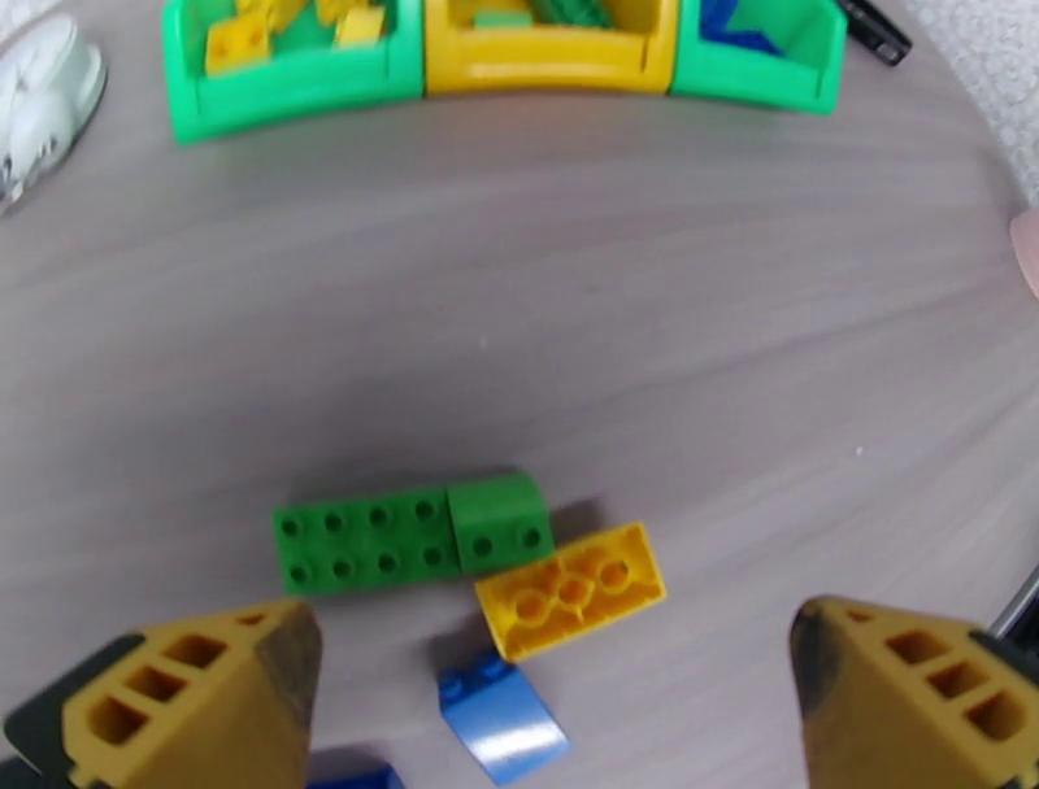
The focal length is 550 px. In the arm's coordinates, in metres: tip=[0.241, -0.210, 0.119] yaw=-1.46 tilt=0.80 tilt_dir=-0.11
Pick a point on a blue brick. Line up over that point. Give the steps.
Blue brick: at (501, 719)
Spot straight below the gripper: (490, 593)
Offset right in the picture ≈ 0.001 m
Offset up in the picture ≈ -0.044 m
Picture right, in the arm's axes = (cos(yaw), sin(yaw)) = (cos(-1.46), sin(-1.46)) = (0.111, -0.994)
Picture up, in the arm's axes = (-sin(yaw), cos(yaw)) = (0.994, 0.111)
Move = offset right × picture right + offset up × picture up = 0.001 × (0.111, -0.994) + (-0.044) × (0.994, 0.111) = (-0.044, -0.006) m
Goal = tip + move = (0.241, -0.210) + (-0.044, -0.006) = (0.197, -0.216) m
Distance to move = √((-0.044)² + (-0.006)²) = 0.044 m
Lined up to begin with (within 0.02 m)? 0.044 ≥ 0.02, so no
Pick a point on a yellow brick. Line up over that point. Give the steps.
Yellow brick: at (572, 606)
Spot straight below the gripper: (490, 593)
Offset right in the picture ≈ 0.028 m
Offset up in the picture ≈ -0.004 m
Picture right, in the arm's axes = (cos(yaw), sin(yaw)) = (cos(-1.46), sin(-1.46)) = (0.111, -0.994)
Picture up, in the arm's axes = (-sin(yaw), cos(yaw)) = (0.994, 0.111)
Move = offset right × picture right + offset up × picture up = 0.028 × (0.111, -0.994) + (-0.004) × (0.994, 0.111) = (-0.001, -0.028) m
Goal = tip + move = (0.241, -0.210) + (-0.001, -0.028) = (0.240, -0.238) m
Distance to move = √((-0.001)² + (-0.028)²) = 0.028 m
Lined up to begin with (within 0.02 m)? 0.028 ≥ 0.02, so no
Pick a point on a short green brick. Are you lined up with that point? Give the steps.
Short green brick: at (500, 521)
Spot straight below the gripper: (490, 593)
Offset right in the picture ≈ 0.001 m
Offset up in the picture ≈ 0.026 m
Picture right, in the arm's axes = (cos(yaw), sin(yaw)) = (cos(-1.46), sin(-1.46)) = (0.111, -0.994)
Picture up, in the arm's axes = (-sin(yaw), cos(yaw)) = (0.994, 0.111)
Move = offset right × picture right + offset up × picture up = 0.001 × (0.111, -0.994) + 0.026 × (0.994, 0.111) = (0.026, 0.002) m
Goal = tip + move = (0.241, -0.210) + (0.026, 0.002) = (0.267, -0.208) m
Distance to move = √(0.026² + 0.002²) = 0.026 m
Lined up (within 0.02 m)? 0.026 ≥ 0.02, so no
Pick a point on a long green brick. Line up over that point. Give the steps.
Long green brick: at (366, 539)
Spot straight below the gripper: (490, 593)
Offset right in the picture ≈ -0.043 m
Offset up in the picture ≈ 0.018 m
Picture right, in the arm's axes = (cos(yaw), sin(yaw)) = (cos(-1.46), sin(-1.46)) = (0.111, -0.994)
Picture up, in the arm's axes = (-sin(yaw), cos(yaw)) = (0.994, 0.111)
Move = offset right × picture right + offset up × picture up = -0.043 × (0.111, -0.994) + 0.018 × (0.994, 0.111) = (0.013, 0.045) m
Goal = tip + move = (0.241, -0.210) + (0.013, 0.045) = (0.254, -0.165) m
Distance to move = √(0.013² + 0.045²) = 0.047 m
Lined up to begin with (within 0.02 m)? 0.047 ≥ 0.02, so no
